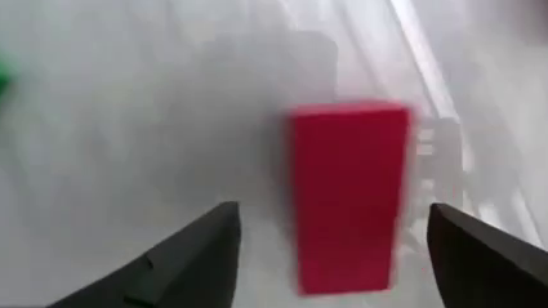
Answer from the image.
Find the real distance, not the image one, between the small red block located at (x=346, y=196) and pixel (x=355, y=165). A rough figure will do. ~1 cm
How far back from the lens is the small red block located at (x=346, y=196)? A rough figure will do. ~11 cm
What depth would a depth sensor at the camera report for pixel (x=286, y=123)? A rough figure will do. ~13 cm
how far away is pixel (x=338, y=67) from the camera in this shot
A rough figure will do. ~12 cm
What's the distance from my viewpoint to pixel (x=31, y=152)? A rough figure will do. ~13 cm
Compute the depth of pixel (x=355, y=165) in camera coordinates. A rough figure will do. ~11 cm
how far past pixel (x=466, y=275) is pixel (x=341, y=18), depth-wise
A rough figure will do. ~4 cm
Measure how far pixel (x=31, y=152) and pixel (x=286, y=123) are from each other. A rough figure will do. ~8 cm
